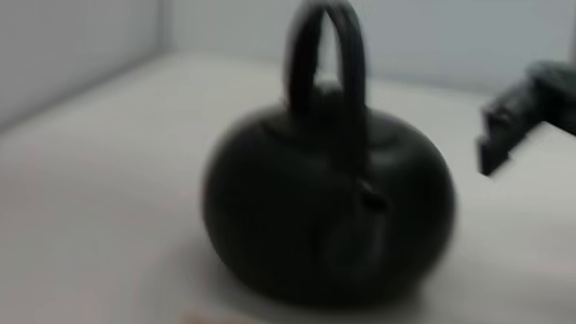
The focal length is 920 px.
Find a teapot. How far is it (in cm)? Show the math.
Location: (330, 214)
Opposite edges: (249, 116), (449, 235)
Span in the image = √((449 − 249)² + (235 − 116)²) = 233 px
True span ≈ 11.4 cm
Distance from the camera = focal length × true span ÷ span in the image = 920 × 11.4 ÷ 233 = 45.0 cm
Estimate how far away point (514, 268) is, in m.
0.52
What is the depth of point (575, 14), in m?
0.81
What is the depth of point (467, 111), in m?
0.80
